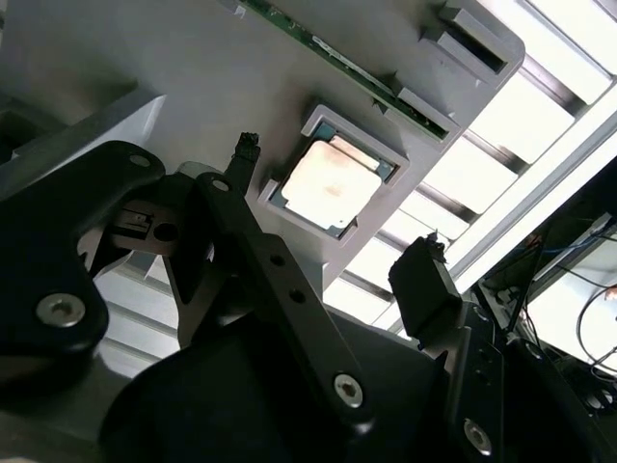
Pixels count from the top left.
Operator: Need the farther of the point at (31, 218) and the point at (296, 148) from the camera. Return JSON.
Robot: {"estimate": "point at (296, 148)"}
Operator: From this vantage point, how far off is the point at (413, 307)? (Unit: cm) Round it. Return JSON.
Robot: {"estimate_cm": 13}
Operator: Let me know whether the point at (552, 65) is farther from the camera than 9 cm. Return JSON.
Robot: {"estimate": true}
